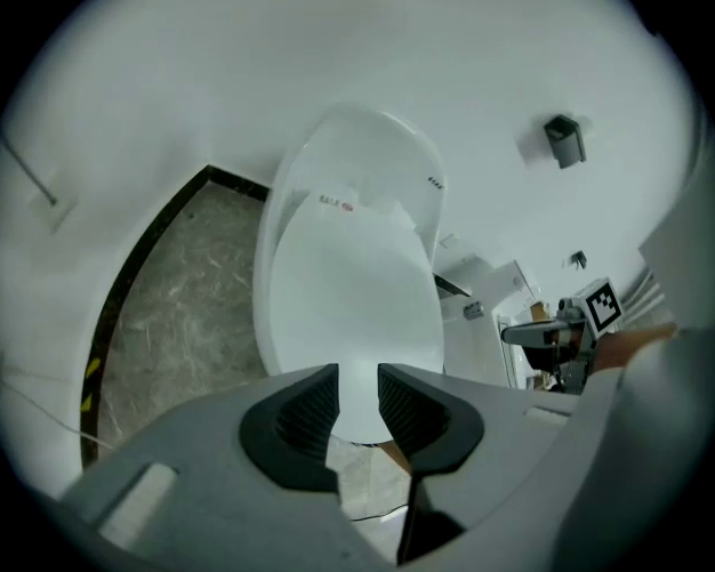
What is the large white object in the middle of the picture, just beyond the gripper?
A toilet with its lid down
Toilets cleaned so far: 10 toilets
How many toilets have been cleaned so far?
So far, 10 toilets have been cleaned.
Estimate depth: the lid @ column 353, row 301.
26.8 cm
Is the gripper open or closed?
The gripper is open.
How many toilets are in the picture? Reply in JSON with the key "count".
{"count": 1}
